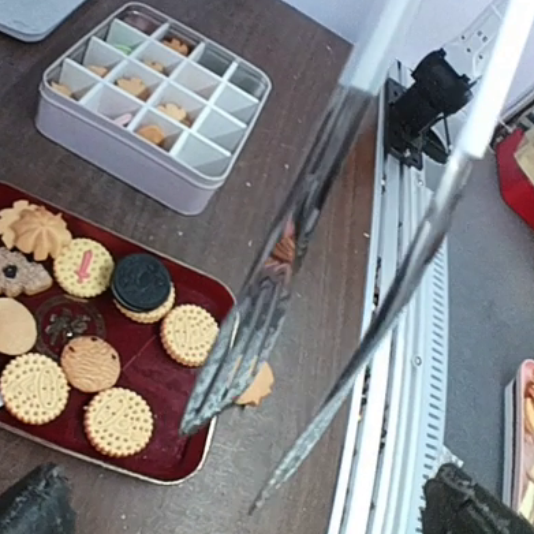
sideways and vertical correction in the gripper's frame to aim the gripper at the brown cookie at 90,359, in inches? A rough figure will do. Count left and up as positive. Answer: (+4, -4)
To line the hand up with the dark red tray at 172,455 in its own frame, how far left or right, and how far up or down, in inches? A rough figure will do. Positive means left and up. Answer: (+2, -7)
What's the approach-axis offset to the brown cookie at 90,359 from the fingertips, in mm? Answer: 186
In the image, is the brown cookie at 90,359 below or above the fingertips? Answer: above
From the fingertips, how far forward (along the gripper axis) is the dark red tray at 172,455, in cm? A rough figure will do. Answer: 16
